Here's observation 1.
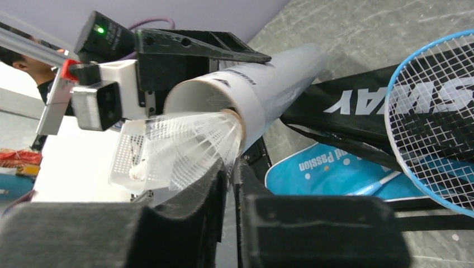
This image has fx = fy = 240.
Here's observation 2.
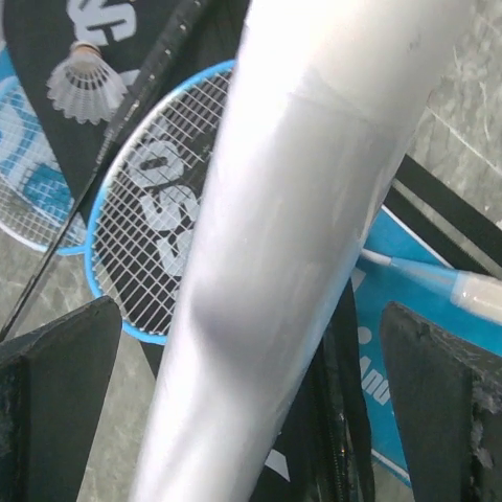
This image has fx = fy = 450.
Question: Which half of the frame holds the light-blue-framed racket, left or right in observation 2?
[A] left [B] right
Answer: [A]

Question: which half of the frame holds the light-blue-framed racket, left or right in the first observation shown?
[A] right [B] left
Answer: [A]

